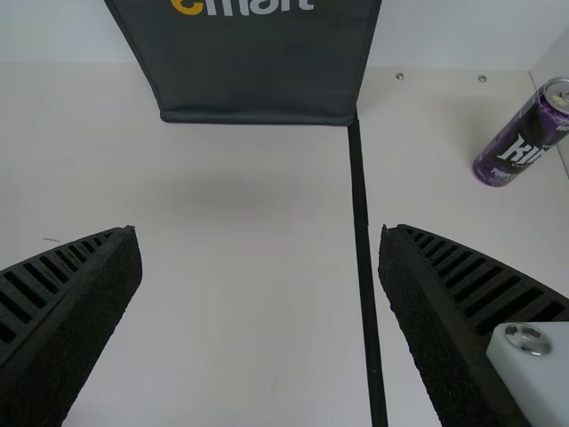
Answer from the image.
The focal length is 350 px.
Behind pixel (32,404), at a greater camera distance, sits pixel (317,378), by 32.7 cm.
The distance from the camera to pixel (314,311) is 42.2 cm.
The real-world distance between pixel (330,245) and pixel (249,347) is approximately 16.0 cm.
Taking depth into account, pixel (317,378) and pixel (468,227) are 28.2 cm apart.
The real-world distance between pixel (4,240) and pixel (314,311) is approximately 41.2 cm.
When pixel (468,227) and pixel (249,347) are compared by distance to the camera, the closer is pixel (249,347).
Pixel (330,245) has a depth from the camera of 45.8 cm.
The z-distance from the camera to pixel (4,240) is 45.2 cm.
